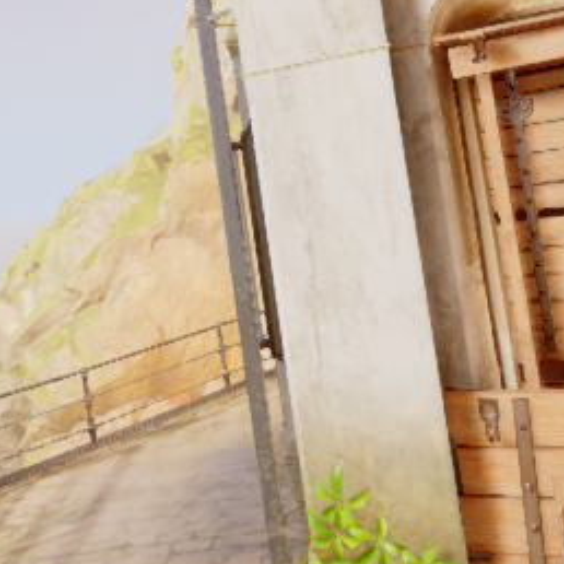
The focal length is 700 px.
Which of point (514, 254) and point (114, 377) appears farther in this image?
point (114, 377)

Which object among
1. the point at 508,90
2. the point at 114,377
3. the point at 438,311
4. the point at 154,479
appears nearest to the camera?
the point at 508,90

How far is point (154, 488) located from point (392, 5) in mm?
5844

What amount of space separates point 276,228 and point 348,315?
28.4 inches

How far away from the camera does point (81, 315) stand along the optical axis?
103 ft

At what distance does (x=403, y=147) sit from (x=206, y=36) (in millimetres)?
1599

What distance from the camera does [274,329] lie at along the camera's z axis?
5.20 meters

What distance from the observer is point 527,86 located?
169 inches

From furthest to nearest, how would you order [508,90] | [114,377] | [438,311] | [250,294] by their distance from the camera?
[114,377], [250,294], [438,311], [508,90]

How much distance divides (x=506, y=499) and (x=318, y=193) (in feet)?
7.12

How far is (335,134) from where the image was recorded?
436 cm

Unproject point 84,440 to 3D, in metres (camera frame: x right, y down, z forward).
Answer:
(-8.11, 6.08, 30.64)

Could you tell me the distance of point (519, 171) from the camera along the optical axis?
14.5 feet

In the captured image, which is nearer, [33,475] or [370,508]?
[370,508]

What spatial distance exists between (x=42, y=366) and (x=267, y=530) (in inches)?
1097

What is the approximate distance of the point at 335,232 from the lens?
14.8 ft

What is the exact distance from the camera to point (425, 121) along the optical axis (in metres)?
4.37

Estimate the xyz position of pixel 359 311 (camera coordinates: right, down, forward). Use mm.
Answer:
(489, 139, 4547)

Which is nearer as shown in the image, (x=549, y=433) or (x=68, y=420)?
(x=549, y=433)

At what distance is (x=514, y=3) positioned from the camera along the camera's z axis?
4.23m

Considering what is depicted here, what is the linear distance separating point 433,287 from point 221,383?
91.0 ft

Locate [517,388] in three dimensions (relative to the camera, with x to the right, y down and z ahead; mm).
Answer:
(1480, 608, 4667)

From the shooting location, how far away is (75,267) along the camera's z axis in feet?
108
